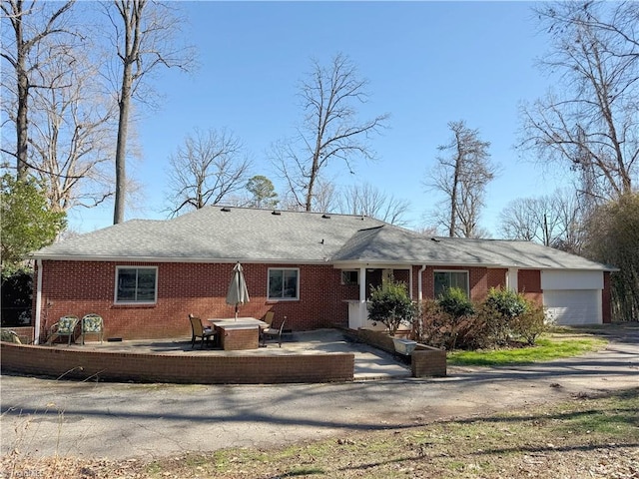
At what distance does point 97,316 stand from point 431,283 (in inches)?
466

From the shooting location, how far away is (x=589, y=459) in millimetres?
4727

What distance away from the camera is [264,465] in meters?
5.03

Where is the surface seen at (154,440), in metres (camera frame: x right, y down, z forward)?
(-2.31, 2.81, 5.97)

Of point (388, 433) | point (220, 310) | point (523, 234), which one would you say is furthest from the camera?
point (523, 234)

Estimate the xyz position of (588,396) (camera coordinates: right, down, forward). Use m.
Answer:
(5.28, 3.09, 8.41)

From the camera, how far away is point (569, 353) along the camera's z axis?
13.7 metres

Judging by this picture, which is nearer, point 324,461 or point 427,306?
point 324,461

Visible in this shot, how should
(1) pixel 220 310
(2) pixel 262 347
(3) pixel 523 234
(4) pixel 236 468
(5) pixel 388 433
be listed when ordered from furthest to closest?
(3) pixel 523 234 > (1) pixel 220 310 > (2) pixel 262 347 > (5) pixel 388 433 > (4) pixel 236 468

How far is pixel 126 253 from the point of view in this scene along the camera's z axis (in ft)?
46.6

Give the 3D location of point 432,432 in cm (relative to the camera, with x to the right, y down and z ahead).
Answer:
(162, 276, 612)

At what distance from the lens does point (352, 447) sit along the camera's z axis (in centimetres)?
561

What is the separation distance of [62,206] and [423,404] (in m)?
32.5

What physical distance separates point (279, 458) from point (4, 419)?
4.69 m

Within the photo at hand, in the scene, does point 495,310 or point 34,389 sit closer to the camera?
point 34,389

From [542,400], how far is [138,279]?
12.5 m

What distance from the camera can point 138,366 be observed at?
934 centimetres

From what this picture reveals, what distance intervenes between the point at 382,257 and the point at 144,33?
19.0 meters

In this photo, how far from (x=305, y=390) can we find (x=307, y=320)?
8097 mm

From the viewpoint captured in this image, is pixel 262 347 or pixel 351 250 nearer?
pixel 262 347

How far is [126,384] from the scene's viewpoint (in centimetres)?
913

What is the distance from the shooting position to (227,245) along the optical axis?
16.6 m

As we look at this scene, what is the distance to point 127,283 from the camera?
1463 cm
